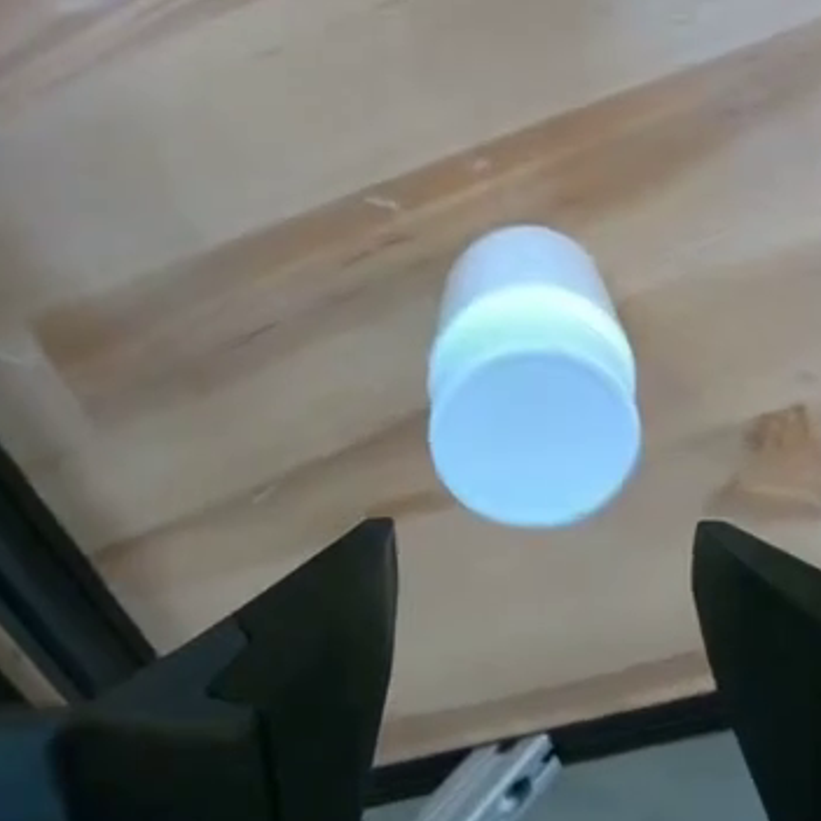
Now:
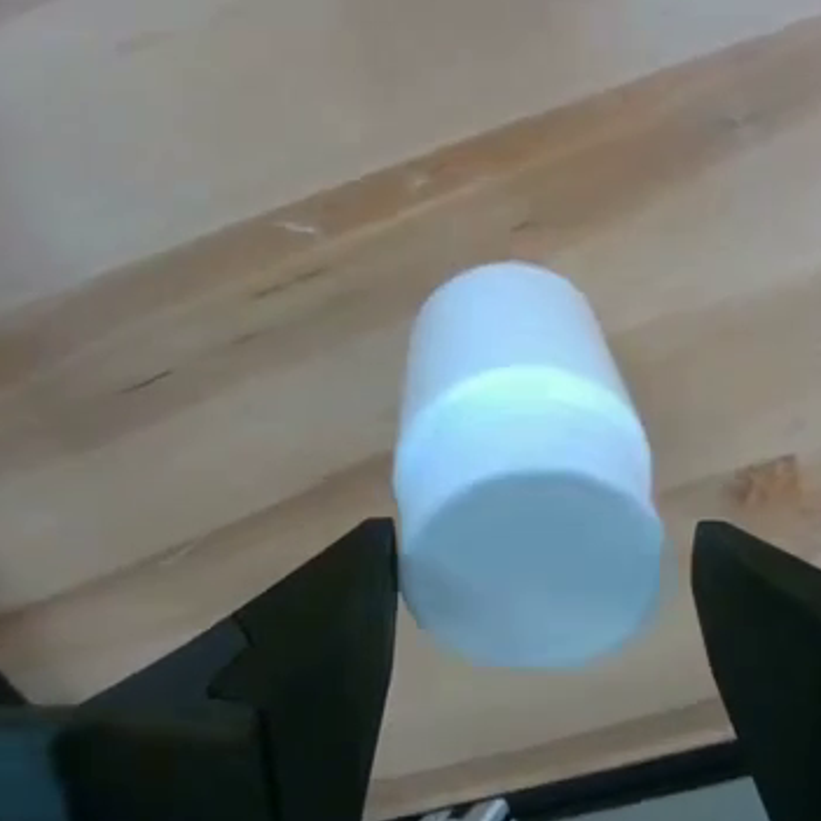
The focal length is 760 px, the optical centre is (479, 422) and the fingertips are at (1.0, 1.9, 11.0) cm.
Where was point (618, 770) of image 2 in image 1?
[655, 708]
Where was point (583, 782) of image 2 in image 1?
[625, 718]
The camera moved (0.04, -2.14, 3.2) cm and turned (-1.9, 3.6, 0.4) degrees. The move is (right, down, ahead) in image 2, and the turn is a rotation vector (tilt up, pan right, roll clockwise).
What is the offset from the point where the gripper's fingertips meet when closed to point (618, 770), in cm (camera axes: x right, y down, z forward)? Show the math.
Match in image 1: (655, 708)
Lens distortion: small
Corrected for the turn = (655, 708) rotated by (1.9, -3.6, -0.4) degrees = (605, 675)
Disparity in y = 675 - 770 = -95 px
Pixels from centre = 675 - 422 = 253 px
Depth = (focal length * move down - pixels from centre * move ahead) / disparity = (760 * (-2.14) - 253 * 3.2) / (-95) = (-1626.4 - 809.6) / (-95) = -2436 / (-95) = 25.6 cm
Right of the camera = (x - centre x) * depth / focal length = (618 - 479) * 25.6 / 760 = 4.7 cm
Down from the camera = (y - centre y) * depth / focal length = (770 - 422) * 25.6 / 760 = 11.7 cm
From the fingertips = (right, down, depth) - fingertips = (4.7, 11.7, 25.6) - (1.0, 1.9, 11.0) = (3.7, 9.8, 14.6) cm
Would the fingertips close on that exact spot? no
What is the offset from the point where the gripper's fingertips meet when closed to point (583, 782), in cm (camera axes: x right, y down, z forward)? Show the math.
Match in image 1: (625, 718)
Lens distortion: small
Corrected for the turn = (625, 718) rotated by (1.9, -3.6, -0.4) degrees = (576, 686)
Disparity in y = 686 - 782 = -96 px
Pixels from centre = 686 - 422 = 264 px
Depth = (focal length * move down - pixels from centre * move ahead) / disparity = (760 * (-2.14) - 264 * 3.2) / (-96) = (-1626.4 - 844.8) / (-96) = -2471.2 / (-96) = 25.7 cm
Right of the camera = (x - centre x) * depth / focal length = (583 - 479) * 25.7 / 760 = 3.5 cm
Down from the camera = (y - centre y) * depth / focal length = (782 - 422) * 25.7 / 760 = 12.2 cm
From the fingertips = (right, down, depth) - fingertips = (3.5, 12.2, 25.7) - (1.0, 1.9, 11.0) = (2.5, 10.3, 14.7) cm
Would the fingertips close on that exact spot? no
